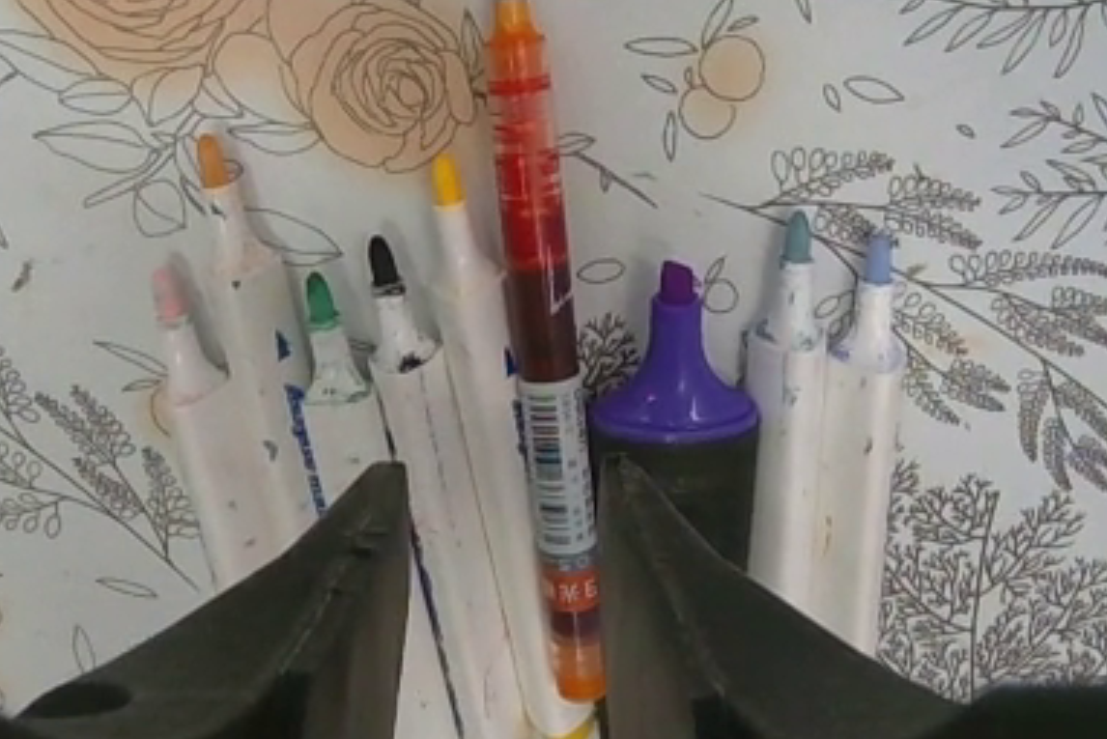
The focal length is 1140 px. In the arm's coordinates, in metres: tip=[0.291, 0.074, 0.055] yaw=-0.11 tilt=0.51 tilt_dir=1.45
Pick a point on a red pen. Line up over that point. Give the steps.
Red pen: pixel (534, 239)
Where the gripper would land: (505, 389)
Error right in the picture ≈ 0.004 m
Error up in the picture ≈ 0.025 m
Picture right, in the arm's axes = (cos(yaw), sin(yaw)) = (cos(-0.11), sin(-0.11)) = (0.994, -0.110)
Picture up, in the arm's axes = (-sin(yaw), cos(yaw)) = (0.110, 0.994)
Move = error right * picture right + error up * picture up = 0.004 * (0.994, -0.110) + 0.025 * (0.110, 0.994) = (0.007, 0.024) m
Goal = tip + move = (0.291, 0.074) + (0.007, 0.024) = (0.298, 0.098) m
Distance to move = sqrt(0.007^2 + 0.024^2) = 0.025 m
Already lined up (within 0.02 m)? 0.025 >= 0.02, so no
